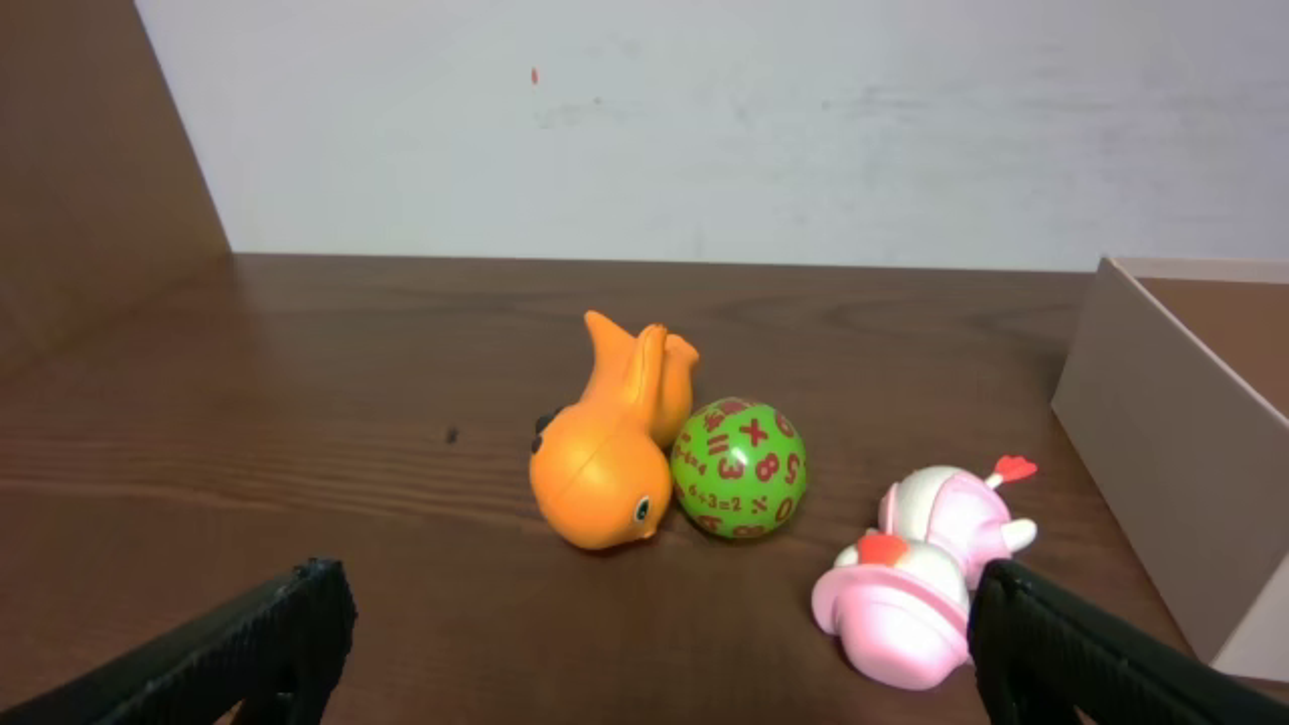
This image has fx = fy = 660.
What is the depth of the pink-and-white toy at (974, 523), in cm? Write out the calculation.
True size ~ 6.3 cm
Opposite edges: (879, 523), (1034, 523)
Size in pixels = 1034 - 879 = 155 px
Depth = focal length * true size / size in pixels = 660 * 6.3 / 155 = 26.8 cm
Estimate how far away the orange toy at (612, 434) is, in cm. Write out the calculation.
True size ~ 5.9 cm
Opposite edges: (547, 418), (665, 447)
Size in pixels = sqrt((665 - 547)**2 + (447 - 418)**2) = 122 px
Depth = focal length * true size / size in pixels = 660 * 5.9 / 122 = 31.9 cm
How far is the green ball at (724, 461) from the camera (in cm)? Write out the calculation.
True size ~ 6.4 cm
Opposite edges: (677, 438), (800, 499)
Size in pixels = sqrt((800 - 677)**2 + (499 - 438)**2) = 137 px
Depth = focal length * true size / size in pixels = 660 * 6.4 / 137 = 30.8 cm
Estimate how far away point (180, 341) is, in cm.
53.7
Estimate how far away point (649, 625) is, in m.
0.287
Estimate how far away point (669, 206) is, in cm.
61.2
